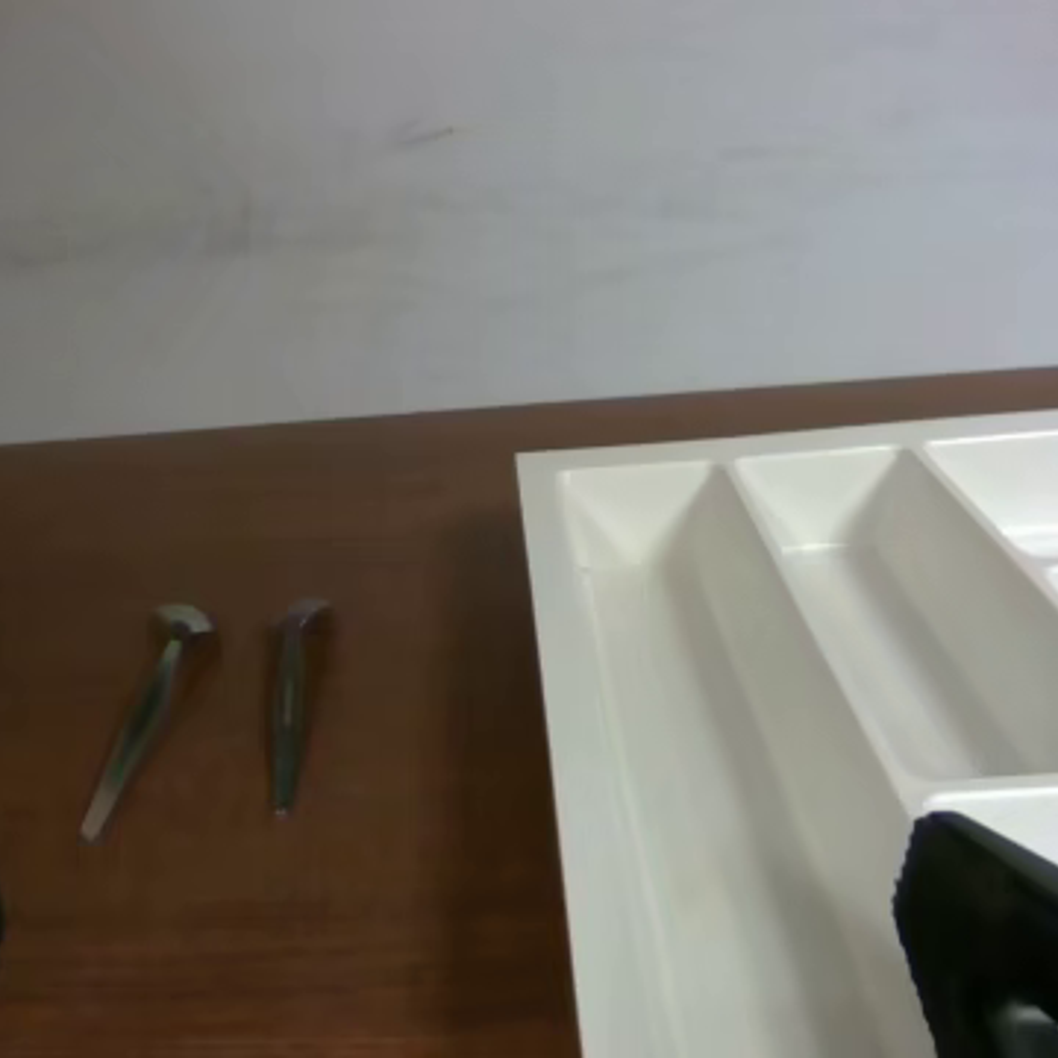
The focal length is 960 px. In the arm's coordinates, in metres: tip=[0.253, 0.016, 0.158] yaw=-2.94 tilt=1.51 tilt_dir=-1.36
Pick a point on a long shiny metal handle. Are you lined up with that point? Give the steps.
Long shiny metal handle: pixel (142, 724)
Where the gripper would land if it went straight down: below the picture
Error right in the picture: about -0.140 m
Error up in the picture: about 0.225 m
Picture right, in the arm's axes = (cos(yaw), sin(yaw)) = (cos(-2.94), sin(-2.94)) = (-0.980, -0.200)
Picture up, in the arm's axes = (-sin(yaw), cos(yaw)) = (0.200, -0.980)
Move = error right * picture right + error up * picture up = -0.140 * (-0.980, -0.200) + 0.225 * (0.200, -0.980) = (0.182, -0.193) m
Target = tip + move = (0.253, 0.016) + (0.182, -0.193) = (0.435, -0.177) m
Length of the move = sqrt(0.182^2 + (-0.193)^2) = 0.265 m
Lined up (within 0.02 m)? 0.265 >= 0.02, so no
